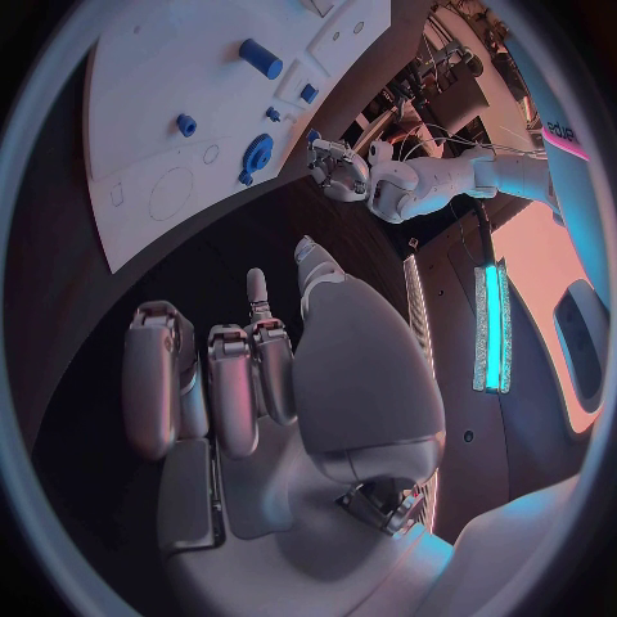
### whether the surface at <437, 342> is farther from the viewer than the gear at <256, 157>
yep

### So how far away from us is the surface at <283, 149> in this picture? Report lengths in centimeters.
about 31.1cm

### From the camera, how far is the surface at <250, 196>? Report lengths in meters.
about 0.377m

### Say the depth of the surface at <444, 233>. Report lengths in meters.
about 2.073m

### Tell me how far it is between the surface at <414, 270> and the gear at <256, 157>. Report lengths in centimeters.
about 270.8cm

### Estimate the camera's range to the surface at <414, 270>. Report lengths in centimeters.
about 228.0cm

